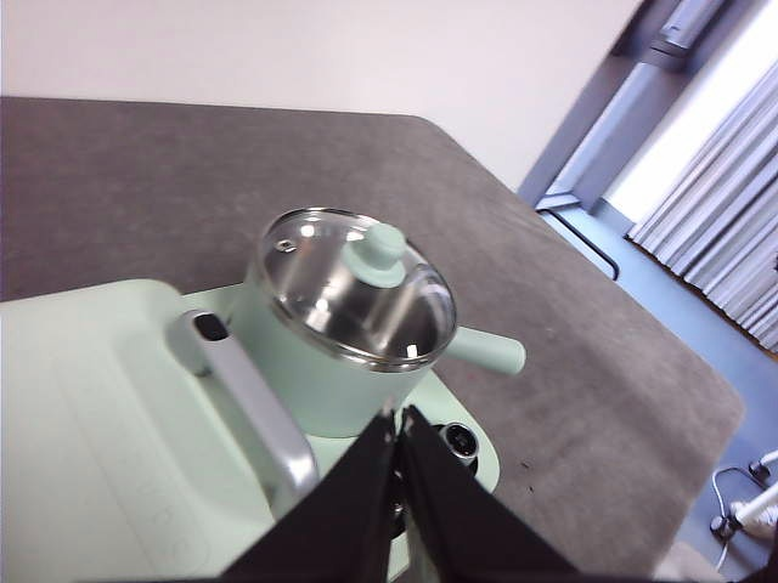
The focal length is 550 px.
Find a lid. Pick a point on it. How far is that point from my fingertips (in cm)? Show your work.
Where the fingertips would meet: at (402, 424), depth ~ 12.3 cm
Lid: at (349, 284), depth ~ 38.1 cm
Ahead = object depth - fingertip depth = 38.1 - 12.3 = 25.8 cm
Right of the fingertips ~ -3.5 cm
Down from the fingertips ~ -3.5 cm
Distance = sqrt(ahead**2 + right**2 + down**2) = sqrt(25.8**2 + (-3.5)**2 + (-3.5)**2) = 26.3 cm
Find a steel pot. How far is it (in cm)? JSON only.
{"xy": [328, 355], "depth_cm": 34.6}
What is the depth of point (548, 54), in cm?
134.6
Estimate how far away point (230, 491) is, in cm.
30.6
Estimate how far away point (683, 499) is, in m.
0.614
